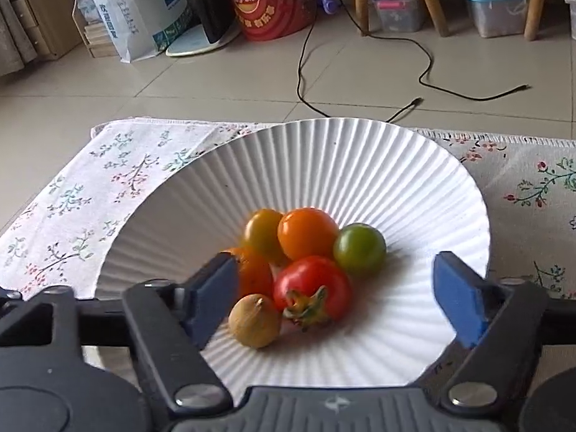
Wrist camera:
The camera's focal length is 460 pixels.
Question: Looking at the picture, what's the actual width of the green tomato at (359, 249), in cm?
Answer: 2.5 centimetres

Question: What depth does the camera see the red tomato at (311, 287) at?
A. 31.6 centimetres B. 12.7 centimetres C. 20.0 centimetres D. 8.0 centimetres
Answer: C.

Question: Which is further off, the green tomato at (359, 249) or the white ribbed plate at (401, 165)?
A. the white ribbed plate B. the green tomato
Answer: A.

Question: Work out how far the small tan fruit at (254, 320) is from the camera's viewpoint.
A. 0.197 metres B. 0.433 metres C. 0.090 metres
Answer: A.

